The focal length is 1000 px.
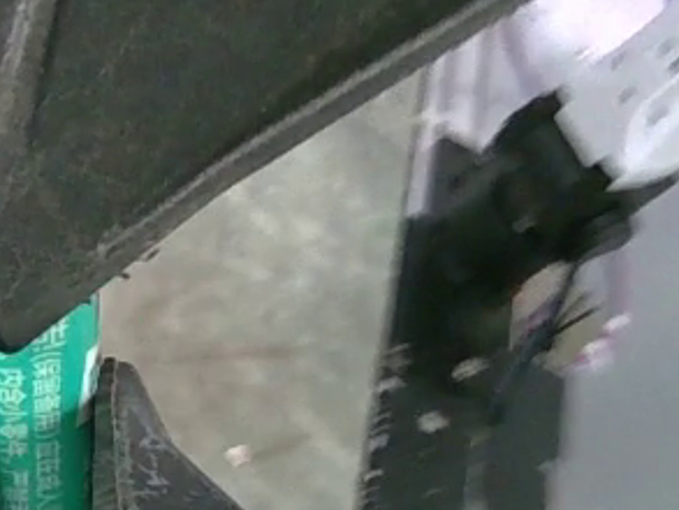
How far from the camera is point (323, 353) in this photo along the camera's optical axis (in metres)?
0.60

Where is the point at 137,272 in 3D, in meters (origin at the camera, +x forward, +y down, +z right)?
(0.562, 0.010, -0.114)

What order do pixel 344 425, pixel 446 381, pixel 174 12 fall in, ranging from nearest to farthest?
pixel 174 12 → pixel 344 425 → pixel 446 381

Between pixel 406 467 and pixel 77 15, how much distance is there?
0.52m

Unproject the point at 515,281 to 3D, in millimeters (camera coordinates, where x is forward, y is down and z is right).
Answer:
(670, 17, 104)

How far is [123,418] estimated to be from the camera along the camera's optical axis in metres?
0.11

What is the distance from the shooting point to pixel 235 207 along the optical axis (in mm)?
625

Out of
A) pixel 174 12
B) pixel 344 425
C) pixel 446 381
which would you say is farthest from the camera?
pixel 446 381

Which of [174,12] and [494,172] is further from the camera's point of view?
[494,172]

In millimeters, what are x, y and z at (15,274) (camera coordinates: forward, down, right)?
(88, 2, -29)

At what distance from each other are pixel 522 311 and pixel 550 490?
0.12m

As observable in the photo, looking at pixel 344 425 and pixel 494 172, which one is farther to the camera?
pixel 494 172

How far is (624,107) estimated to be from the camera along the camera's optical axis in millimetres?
567

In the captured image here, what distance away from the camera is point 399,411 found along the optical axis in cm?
60.9

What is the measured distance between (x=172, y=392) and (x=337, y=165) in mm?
224

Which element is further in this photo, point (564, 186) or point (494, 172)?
point (494, 172)

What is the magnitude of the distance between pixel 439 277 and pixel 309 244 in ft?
0.29

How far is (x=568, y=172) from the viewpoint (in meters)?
0.59

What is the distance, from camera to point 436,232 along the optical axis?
2.246 feet

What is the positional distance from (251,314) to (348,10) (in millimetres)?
482

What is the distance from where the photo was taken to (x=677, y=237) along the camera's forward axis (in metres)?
0.83

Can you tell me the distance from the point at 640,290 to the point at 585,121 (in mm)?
232

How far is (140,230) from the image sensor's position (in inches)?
3.84
